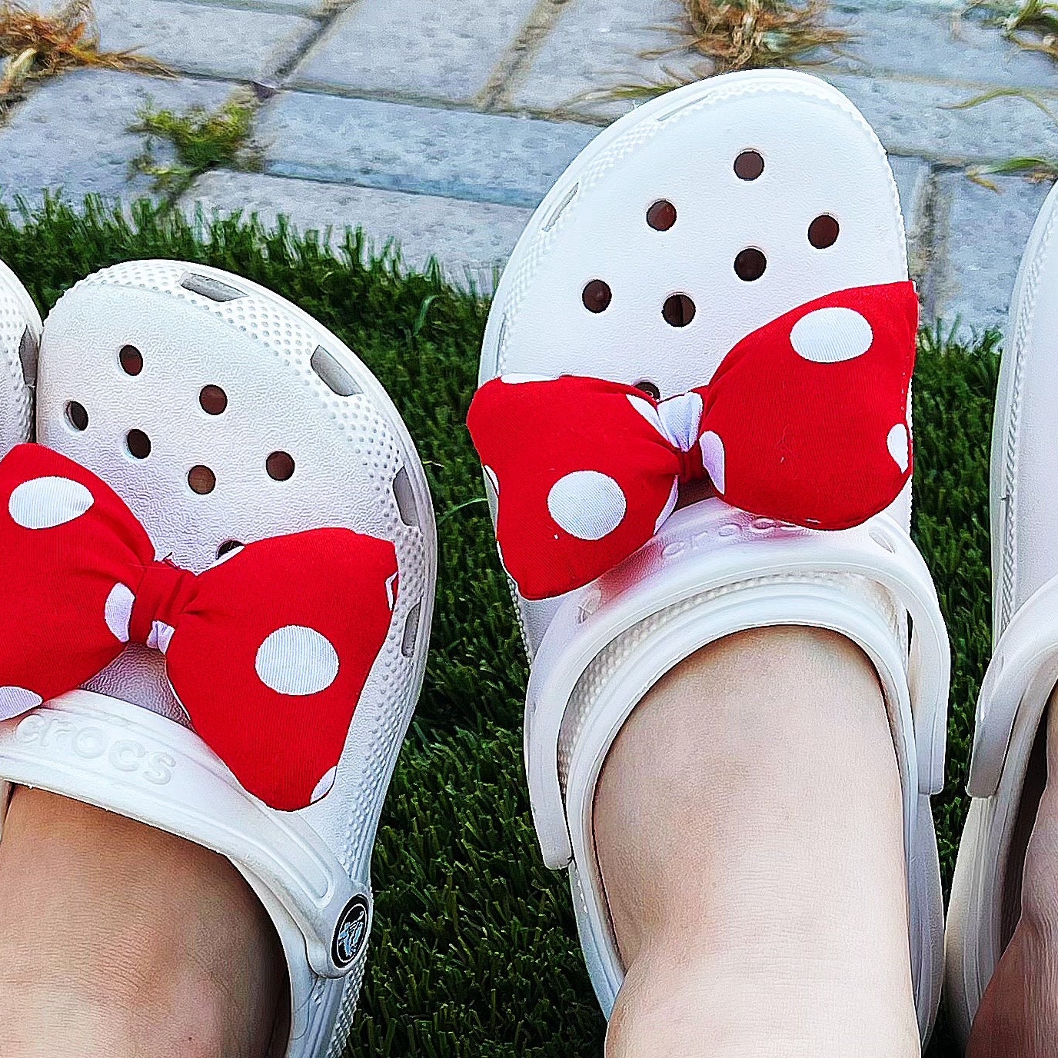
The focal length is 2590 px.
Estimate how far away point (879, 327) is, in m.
0.567
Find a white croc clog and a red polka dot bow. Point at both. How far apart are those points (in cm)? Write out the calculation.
White croc clog: at (663, 329), depth ~ 62.4 cm
Red polka dot bow: at (207, 627), depth ~ 56.9 cm
Difference across the image ~ 12.7 cm
Depth difference = 62.4 - 56.9 = 5.5 cm
Straight-line distance = sqrt(difference across the image**2 + depth difference**2) = sqrt(12.7**2 + 5.5**2) = 13.8 cm
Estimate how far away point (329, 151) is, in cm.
89.6
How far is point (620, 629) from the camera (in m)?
0.584
